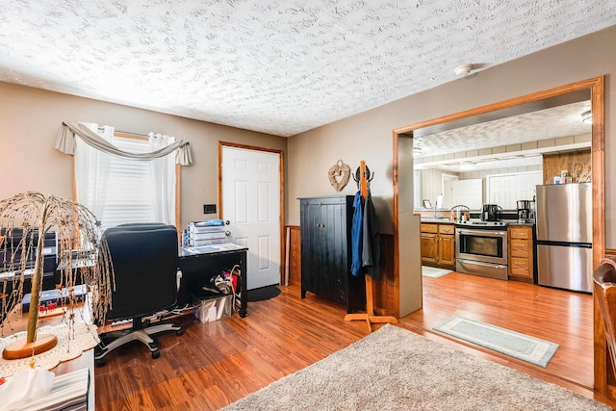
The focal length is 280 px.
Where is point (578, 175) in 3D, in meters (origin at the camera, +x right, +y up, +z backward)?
(4.61, 0.51, -4.79)

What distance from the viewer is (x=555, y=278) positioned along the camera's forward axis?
418cm

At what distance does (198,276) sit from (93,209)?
137 cm

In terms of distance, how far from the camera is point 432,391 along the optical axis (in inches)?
75.1

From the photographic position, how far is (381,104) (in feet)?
10.7

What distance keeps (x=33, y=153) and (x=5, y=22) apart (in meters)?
1.36

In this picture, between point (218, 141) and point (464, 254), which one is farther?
point (464, 254)

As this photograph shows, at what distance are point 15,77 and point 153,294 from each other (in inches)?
88.9

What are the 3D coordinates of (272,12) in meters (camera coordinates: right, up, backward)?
(-0.21, 1.16, -1.69)

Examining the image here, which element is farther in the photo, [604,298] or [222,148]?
[222,148]

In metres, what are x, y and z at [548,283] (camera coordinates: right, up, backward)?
(3.63, -1.18, -4.26)

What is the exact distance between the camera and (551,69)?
2.11 metres

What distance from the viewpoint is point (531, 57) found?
219cm

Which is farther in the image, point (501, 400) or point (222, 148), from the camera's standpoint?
point (222, 148)

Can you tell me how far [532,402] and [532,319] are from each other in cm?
169

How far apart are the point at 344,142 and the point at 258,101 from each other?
1263mm

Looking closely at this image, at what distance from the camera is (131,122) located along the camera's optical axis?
3.21 metres

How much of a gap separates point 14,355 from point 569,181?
6148 mm

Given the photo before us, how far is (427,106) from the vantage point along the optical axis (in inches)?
112

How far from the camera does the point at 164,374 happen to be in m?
2.15

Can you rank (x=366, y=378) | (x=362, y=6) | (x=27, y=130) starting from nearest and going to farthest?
1. (x=362, y=6)
2. (x=366, y=378)
3. (x=27, y=130)

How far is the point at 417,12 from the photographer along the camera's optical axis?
5.57ft

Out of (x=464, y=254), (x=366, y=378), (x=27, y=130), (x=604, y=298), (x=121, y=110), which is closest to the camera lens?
(x=604, y=298)
